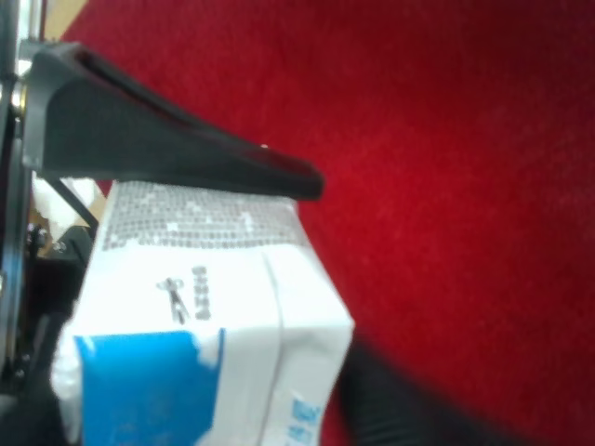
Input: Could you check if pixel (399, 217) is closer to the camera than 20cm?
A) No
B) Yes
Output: A) No
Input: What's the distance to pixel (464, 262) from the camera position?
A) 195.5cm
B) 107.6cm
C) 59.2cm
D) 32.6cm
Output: D) 32.6cm
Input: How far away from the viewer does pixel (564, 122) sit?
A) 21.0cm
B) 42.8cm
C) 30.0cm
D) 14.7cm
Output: C) 30.0cm
